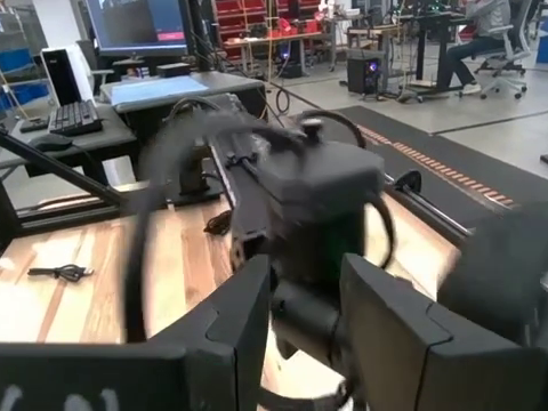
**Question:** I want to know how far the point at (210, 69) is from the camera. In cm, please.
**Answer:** 155.9 cm

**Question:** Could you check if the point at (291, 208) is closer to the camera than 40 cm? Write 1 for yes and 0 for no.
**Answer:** 1

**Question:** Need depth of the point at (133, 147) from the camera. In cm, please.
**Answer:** 110.8 cm

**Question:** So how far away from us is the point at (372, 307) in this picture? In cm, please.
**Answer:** 7.9 cm

